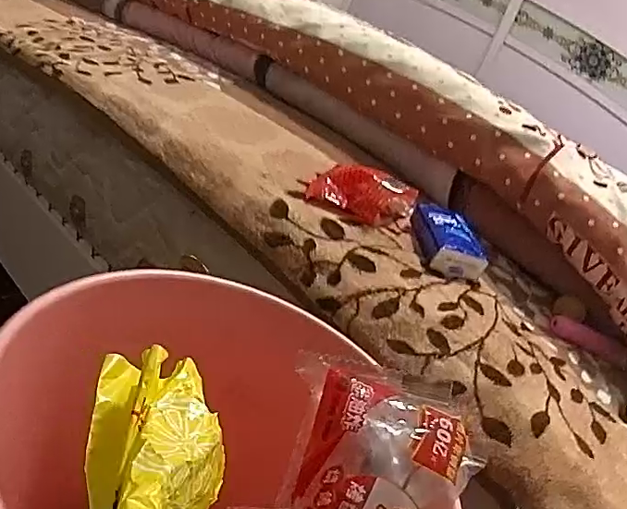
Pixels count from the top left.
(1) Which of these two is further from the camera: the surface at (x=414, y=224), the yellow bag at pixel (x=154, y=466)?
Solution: The surface at (x=414, y=224)
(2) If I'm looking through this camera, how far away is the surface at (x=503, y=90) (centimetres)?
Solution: 262.7 cm
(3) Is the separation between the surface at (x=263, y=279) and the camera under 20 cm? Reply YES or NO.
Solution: NO
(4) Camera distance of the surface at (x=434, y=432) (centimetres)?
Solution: 17.6 cm
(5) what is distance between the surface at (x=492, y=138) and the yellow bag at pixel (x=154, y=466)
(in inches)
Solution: 22.3 in
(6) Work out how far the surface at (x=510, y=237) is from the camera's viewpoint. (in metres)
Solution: 0.622 m
